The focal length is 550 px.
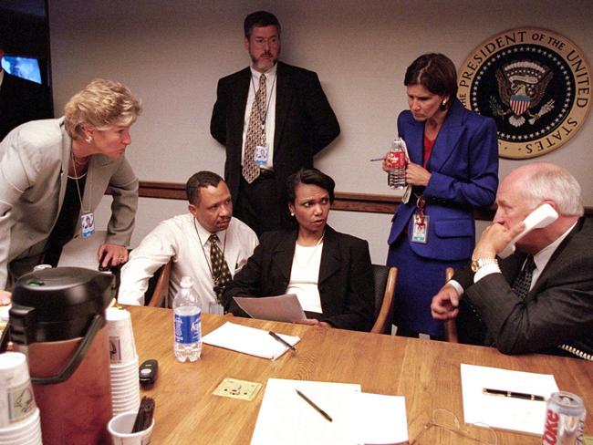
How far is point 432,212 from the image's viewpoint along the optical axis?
251 cm

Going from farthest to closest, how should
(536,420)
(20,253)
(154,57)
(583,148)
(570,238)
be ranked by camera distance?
1. (154,57)
2. (583,148)
3. (20,253)
4. (570,238)
5. (536,420)

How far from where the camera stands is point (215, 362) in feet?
4.95

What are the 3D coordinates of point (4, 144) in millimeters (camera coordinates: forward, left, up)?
(2283, 1224, 327)

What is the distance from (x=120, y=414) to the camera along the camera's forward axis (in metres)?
1.08

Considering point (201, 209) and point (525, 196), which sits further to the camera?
point (201, 209)

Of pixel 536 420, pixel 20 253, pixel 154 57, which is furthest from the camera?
pixel 154 57

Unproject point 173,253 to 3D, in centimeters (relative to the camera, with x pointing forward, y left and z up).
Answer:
(251, 57, -14)

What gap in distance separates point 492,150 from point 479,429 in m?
1.52

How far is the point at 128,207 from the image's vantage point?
2.75 metres

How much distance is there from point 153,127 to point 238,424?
3413mm

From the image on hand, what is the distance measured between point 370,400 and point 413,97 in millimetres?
1499

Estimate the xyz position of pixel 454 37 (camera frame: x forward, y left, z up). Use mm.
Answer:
(3447, -1001, 1168)

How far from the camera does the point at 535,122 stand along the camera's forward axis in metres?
3.41

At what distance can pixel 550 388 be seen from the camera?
138 centimetres

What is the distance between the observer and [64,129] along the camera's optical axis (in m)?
2.21

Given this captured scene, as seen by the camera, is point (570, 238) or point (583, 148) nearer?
point (570, 238)

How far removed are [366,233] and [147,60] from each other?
2.11 meters

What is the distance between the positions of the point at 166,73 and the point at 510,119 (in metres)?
2.47

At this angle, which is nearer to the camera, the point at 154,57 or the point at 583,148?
the point at 583,148

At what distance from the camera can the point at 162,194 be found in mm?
4273

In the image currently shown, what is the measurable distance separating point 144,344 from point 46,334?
73 cm

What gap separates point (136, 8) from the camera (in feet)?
13.3
